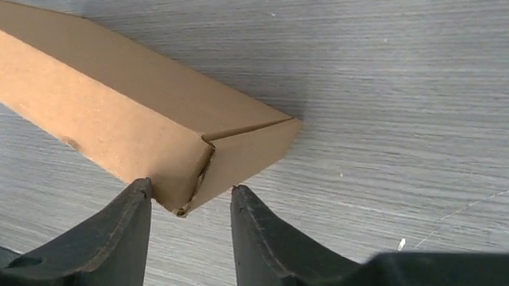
### Whether the paper box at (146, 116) is to the gripper's right.
A. Yes B. No
B.

### how far forward must the claw go to be level with the paper box
A. 4.0 inches B. 0.9 inches C. 1.5 inches D. 2.4 inches
B.

